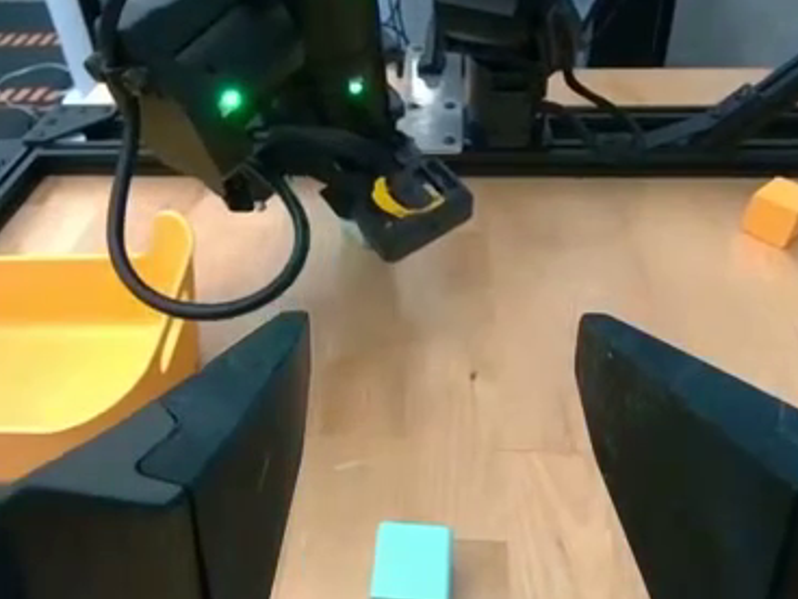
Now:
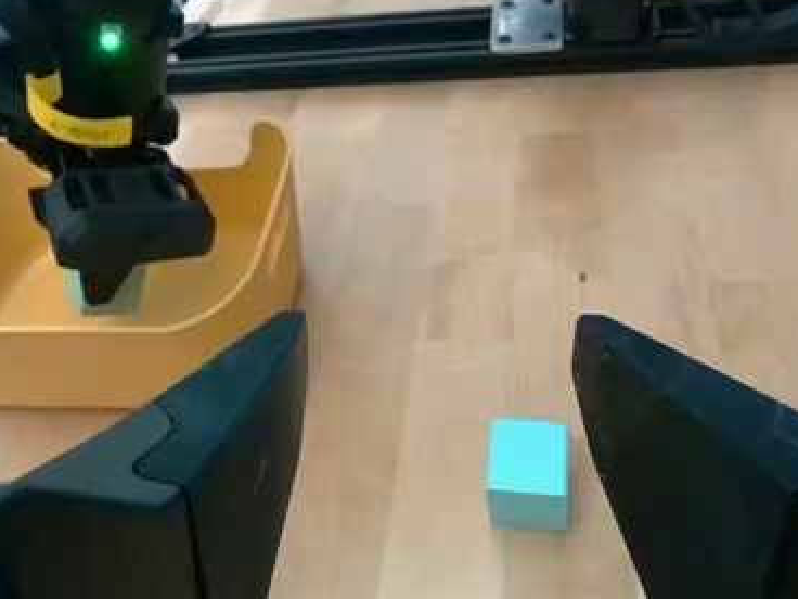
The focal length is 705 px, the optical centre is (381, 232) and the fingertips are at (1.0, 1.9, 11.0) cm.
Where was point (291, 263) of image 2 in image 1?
[187, 358]
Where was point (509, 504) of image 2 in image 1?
out of view
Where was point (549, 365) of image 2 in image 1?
[439, 465]
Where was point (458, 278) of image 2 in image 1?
[353, 373]
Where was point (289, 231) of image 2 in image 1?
[186, 323]
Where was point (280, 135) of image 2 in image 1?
[182, 225]
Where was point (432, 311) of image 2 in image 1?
[326, 407]
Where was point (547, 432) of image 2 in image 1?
[432, 536]
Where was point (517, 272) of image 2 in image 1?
[411, 368]
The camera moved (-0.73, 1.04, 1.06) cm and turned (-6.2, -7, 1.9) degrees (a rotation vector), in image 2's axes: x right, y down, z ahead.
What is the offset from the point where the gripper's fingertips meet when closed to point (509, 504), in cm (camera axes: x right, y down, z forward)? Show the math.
Match in image 1: out of view, so can't triangulate
Depth ≈ 26.3 cm
Right of the camera = (x - centre x) · depth / focal length = (509 - 381) · 26.3 / 705 = 4.8 cm
Down from the camera = (y - centre y) · depth / focal length = (504 - 232) · 26.3 / 705 = 10.1 cm
Offset = (right, down, depth) - fingertips = (4.8, 10.1, 26.3) - (1.0, 1.9, 11.0) = (3.8, 8.2, 15.3) cm
If I closed now, would that point be between the fingertips? no
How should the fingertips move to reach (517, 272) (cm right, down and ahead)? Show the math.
Match in image 1: (411, 368)
Lens distortion: small
Without the rotation = (411, 368) rotated by (6.2, 7, -1.9) degrees = (500, 289)
Parallax in x = 500 - 517 = -17 px
Pixels from centre = 500 - 381 = 119 px
Depth = (focal length · move right - pixels from centre · move ahead) / parallax = (705 · (-0.73) - 119 · 1.06) / (-17) = (-514.65 - 126.14) / (-17) = -640.79 / (-17) = 37.7 cm
Right of the camera = (x - centre x) · depth / focal length = (517 - 381) · 37.7 / 705 = 7.3 cm
Down from the camera = (y - centre y) · depth / focal length = (272 - 232) · 37.7 / 705 = 2.1 cm
Offset = (right, down, depth) - fingertips = (7.3, 2.1, 37.7) - (1.0, 1.9, 11.0) = (6.3, 0.2, 26.7) cm
If I closed now, would that point be between the fingertips? no
